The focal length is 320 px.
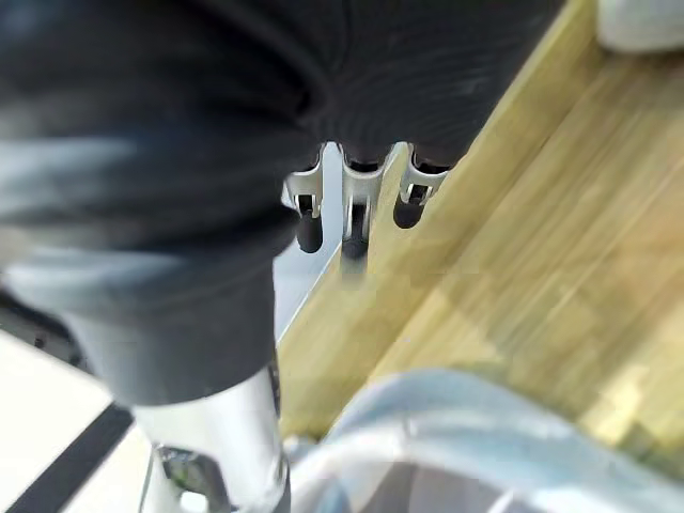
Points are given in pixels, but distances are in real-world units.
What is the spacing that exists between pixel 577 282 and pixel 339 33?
0.145 meters

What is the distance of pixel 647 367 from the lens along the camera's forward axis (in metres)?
0.091

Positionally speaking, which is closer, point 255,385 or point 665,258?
point 255,385

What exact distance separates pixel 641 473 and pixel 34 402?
32.2 centimetres

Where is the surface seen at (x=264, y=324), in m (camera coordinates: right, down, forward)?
(-0.013, 0.010, 0.061)

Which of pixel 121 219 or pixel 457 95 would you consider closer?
pixel 121 219

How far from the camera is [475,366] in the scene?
0.141 m

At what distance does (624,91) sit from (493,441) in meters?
0.178

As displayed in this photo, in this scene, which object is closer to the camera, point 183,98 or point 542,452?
point 183,98

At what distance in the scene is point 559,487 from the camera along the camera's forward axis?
0.255 feet

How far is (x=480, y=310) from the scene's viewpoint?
18.2cm

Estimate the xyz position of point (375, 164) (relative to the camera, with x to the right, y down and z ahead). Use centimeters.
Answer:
(1.4, -3.4, 10.2)

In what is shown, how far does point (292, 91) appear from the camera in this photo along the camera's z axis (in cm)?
5.5

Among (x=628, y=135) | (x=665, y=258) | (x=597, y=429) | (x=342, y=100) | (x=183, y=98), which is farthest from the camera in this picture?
(x=628, y=135)

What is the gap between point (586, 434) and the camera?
8.7 cm

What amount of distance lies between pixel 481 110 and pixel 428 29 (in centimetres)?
2.8

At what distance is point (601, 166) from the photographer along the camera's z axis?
15.1cm

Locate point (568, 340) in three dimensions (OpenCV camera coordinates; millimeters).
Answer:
(89, 26, 122)

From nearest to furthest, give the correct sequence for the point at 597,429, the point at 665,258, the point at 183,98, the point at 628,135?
the point at 183,98
the point at 597,429
the point at 665,258
the point at 628,135

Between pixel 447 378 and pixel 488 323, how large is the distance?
0.059 metres

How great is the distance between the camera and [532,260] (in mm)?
165

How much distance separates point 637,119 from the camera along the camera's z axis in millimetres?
144
